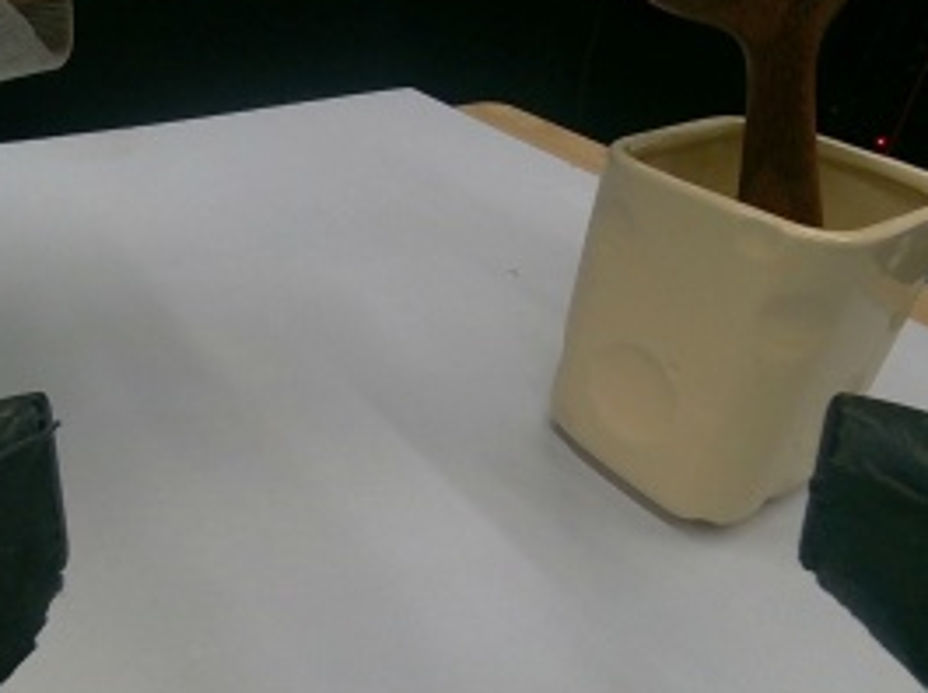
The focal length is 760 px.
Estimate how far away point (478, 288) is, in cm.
37.8
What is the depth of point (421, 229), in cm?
43.0
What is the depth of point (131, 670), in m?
0.202
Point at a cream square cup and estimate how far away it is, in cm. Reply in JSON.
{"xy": [740, 306], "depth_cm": 20.2}
